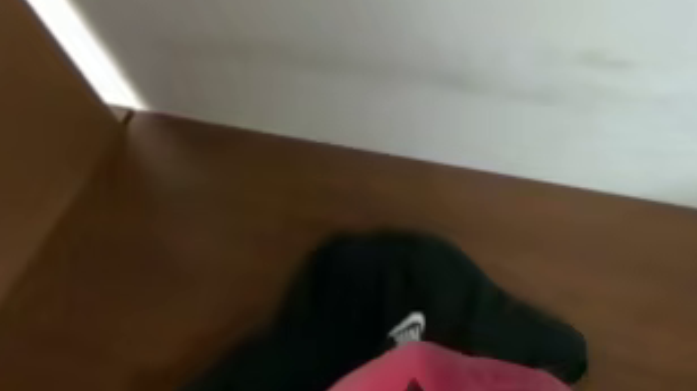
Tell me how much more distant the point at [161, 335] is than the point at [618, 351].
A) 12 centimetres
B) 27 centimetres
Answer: A) 12 centimetres
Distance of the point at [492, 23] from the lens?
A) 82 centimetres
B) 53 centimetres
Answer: B) 53 centimetres
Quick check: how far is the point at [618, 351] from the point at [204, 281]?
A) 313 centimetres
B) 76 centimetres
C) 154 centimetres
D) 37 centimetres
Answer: D) 37 centimetres
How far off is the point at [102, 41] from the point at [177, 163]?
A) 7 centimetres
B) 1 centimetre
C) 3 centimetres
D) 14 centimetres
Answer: D) 14 centimetres
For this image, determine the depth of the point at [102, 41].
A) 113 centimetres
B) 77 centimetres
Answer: B) 77 centimetres
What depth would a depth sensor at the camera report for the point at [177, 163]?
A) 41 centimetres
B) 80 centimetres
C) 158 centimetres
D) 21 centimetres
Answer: B) 80 centimetres
